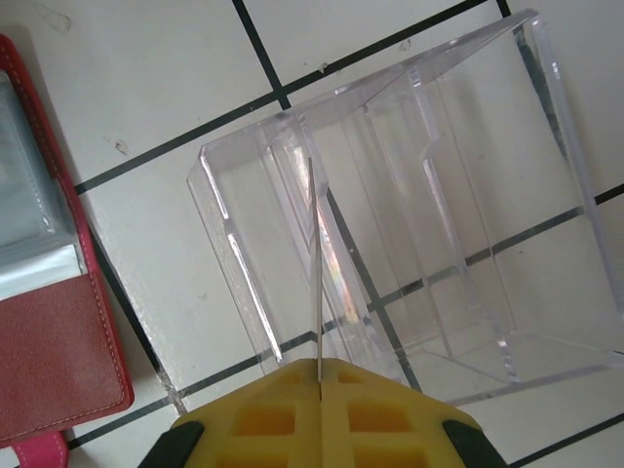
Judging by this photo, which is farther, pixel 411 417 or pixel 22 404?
pixel 22 404

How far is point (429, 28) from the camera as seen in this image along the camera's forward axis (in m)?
0.160

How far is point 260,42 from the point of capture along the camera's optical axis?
15.9cm

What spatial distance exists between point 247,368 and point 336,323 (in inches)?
1.77

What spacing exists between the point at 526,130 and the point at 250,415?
161 millimetres

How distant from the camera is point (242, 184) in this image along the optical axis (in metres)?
0.163

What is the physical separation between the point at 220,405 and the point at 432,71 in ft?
0.498

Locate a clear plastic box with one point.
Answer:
(440, 196)

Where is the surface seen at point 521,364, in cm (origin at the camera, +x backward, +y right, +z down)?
(-17.5, 9.6, 5.8)

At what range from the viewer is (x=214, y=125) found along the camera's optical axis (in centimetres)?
16.1

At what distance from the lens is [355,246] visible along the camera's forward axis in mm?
167

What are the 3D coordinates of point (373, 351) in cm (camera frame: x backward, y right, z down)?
(-17.2, 2.8, 5.1)

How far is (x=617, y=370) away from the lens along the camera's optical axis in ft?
0.580

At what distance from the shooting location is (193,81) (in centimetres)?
15.9

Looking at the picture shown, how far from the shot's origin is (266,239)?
16.6 centimetres

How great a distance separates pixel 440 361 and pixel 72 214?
17.3 centimetres

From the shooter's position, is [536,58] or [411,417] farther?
[536,58]
